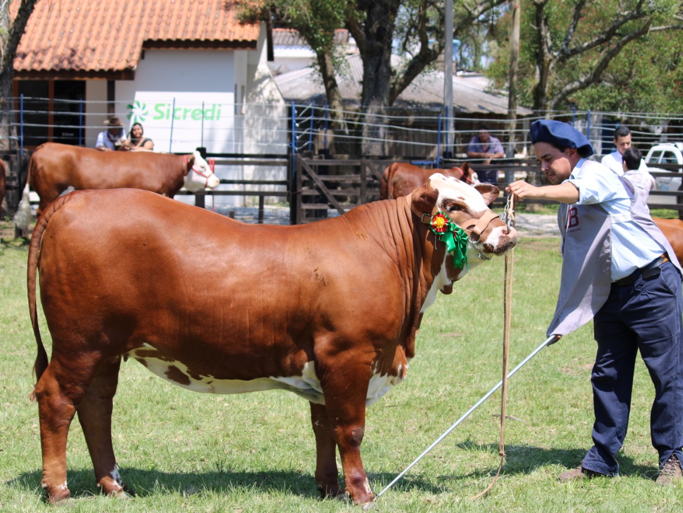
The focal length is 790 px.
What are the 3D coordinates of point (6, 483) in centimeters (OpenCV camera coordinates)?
(-191, 129, 451)

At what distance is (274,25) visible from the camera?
904 inches

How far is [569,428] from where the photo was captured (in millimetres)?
5864

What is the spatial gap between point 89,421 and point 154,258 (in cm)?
105

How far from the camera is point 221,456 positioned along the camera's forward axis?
5.20 metres

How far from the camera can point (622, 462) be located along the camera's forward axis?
526 cm

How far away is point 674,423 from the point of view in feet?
15.9

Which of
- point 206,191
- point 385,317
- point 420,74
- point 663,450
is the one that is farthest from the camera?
point 420,74

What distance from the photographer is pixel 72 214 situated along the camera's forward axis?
4.05 m

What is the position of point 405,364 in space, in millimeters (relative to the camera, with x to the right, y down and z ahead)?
(358, 605, 4464)

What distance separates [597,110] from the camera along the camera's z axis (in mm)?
33886

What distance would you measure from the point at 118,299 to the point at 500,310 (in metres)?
6.48

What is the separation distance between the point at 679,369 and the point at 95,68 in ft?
59.9

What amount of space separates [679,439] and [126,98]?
18945 mm

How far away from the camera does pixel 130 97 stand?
21323mm

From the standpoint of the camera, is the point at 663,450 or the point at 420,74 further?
the point at 420,74

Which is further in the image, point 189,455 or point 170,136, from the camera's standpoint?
point 170,136

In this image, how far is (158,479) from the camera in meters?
4.69

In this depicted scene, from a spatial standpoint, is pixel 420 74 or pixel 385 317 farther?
pixel 420 74

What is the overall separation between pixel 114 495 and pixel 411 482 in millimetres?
1730

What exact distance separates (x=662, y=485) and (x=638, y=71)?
1258 inches

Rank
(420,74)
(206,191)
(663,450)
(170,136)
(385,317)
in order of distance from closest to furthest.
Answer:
1. (385,317)
2. (663,450)
3. (206,191)
4. (170,136)
5. (420,74)

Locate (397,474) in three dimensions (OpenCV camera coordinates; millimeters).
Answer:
(347, 1353, 4933)
